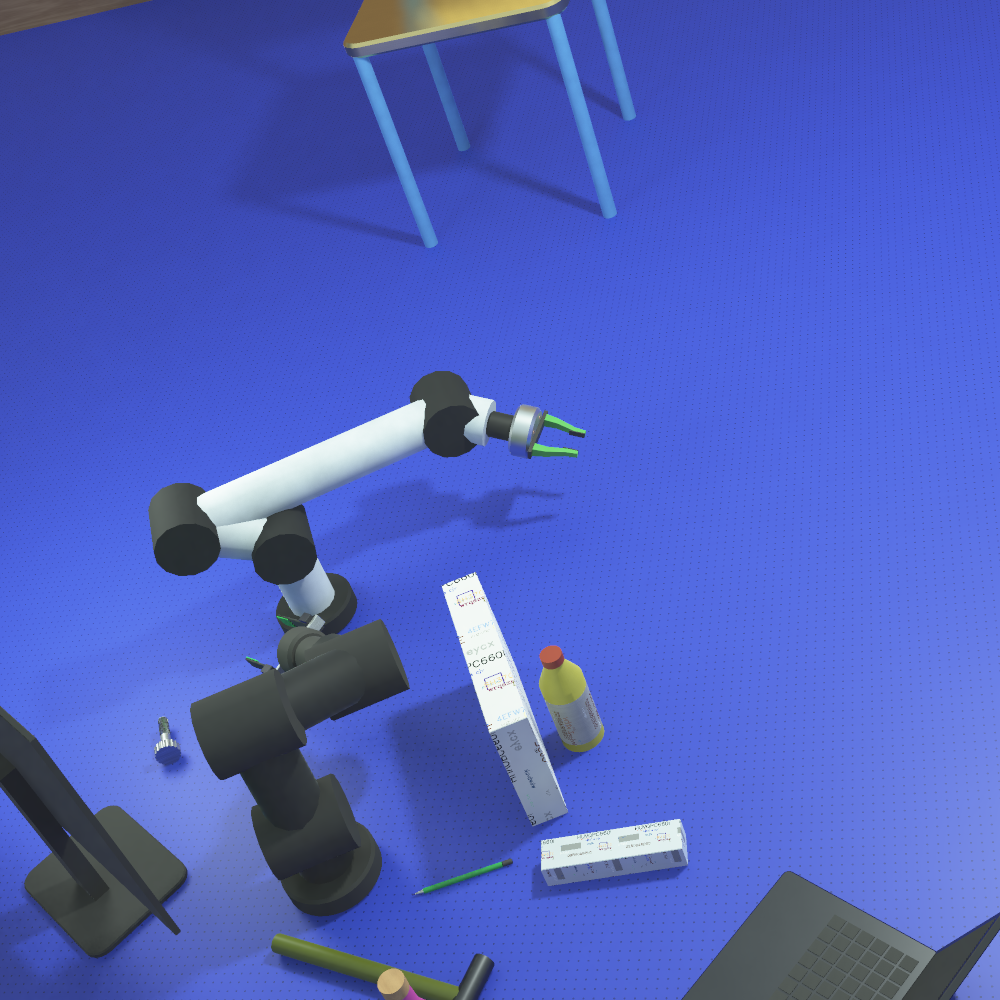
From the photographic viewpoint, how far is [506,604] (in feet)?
7.73

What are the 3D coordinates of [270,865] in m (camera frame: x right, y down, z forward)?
(-0.287, 0.457, 1.955)

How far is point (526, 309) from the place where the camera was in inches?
115.42

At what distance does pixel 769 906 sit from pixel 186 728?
0.96 metres

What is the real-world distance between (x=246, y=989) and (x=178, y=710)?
0.54 metres

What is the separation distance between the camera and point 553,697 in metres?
2.03

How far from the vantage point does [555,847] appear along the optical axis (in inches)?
76.82

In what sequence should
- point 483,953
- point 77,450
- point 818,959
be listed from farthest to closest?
point 77,450
point 483,953
point 818,959

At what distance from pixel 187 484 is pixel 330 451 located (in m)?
0.22

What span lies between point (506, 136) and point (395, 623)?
1472mm

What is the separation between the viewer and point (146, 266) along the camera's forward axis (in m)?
3.51

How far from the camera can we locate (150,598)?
2618 mm

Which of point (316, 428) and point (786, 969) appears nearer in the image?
point (786, 969)

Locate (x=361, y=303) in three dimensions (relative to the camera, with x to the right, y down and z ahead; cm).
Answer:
(-27.7, -39.3, 312.1)

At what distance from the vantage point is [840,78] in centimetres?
322.5

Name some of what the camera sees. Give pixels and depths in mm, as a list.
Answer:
- box [504, 700]: 1940 mm

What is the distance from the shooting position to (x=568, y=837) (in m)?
1.96

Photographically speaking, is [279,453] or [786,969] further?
[279,453]
